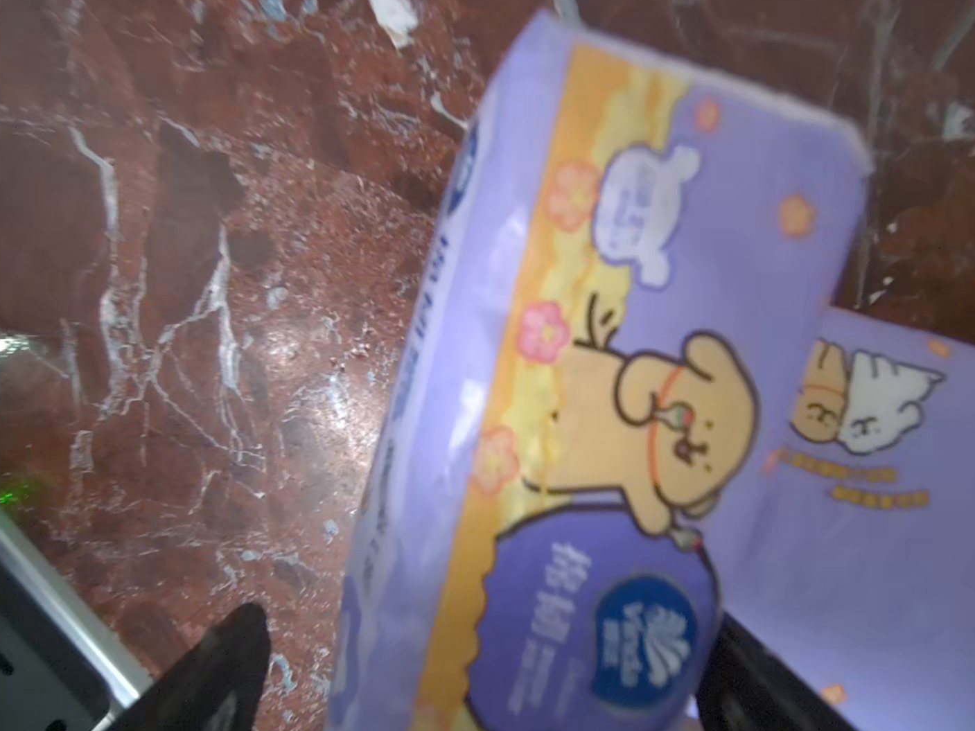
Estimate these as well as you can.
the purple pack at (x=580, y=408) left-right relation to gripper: right
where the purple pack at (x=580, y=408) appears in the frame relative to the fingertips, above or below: above
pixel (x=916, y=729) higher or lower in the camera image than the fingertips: lower
